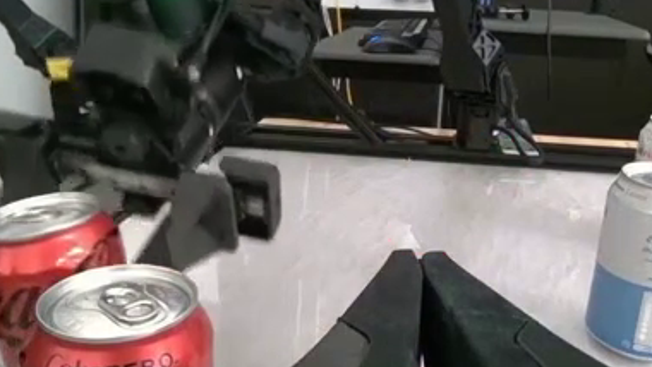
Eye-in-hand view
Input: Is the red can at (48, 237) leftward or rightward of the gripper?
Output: Left
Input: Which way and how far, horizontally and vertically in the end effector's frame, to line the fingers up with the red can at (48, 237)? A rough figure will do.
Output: Left: 16 centimeters / down: 6 centimeters
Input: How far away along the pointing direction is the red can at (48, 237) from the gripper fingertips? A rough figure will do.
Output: 13 centimeters
